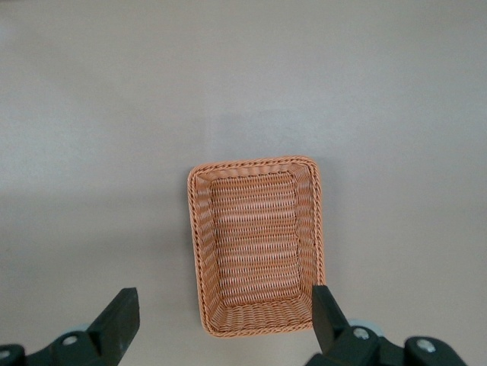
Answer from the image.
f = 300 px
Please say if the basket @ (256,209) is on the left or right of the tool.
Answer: For the basket @ (256,209), it's right.
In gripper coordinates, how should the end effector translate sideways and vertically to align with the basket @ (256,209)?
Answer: It's 1.4 inches right and 1.6 inches down.
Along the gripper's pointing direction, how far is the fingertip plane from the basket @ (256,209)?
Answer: The basket @ (256,209) is 17.0 inches ahead.
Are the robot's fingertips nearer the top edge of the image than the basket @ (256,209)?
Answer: No.
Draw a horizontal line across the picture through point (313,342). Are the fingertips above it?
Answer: Yes.
